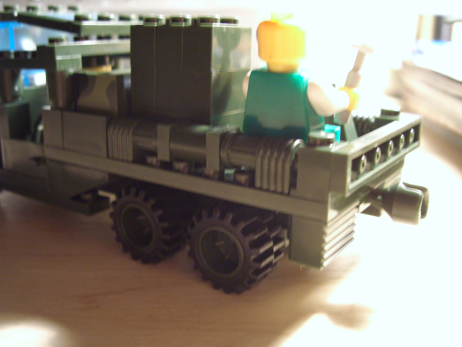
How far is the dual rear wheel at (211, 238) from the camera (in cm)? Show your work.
Opposite edges: (111, 216), (285, 248)
Physical size ≈ 4.2 cm
Size in pixels = √((285 - 111)² + (248 - 216)²) = 177 px
Focal length ≈ 520 px
Depth = focal length × physical size / size in pixels = 520 × 4.2 / 177 = 12.3 cm
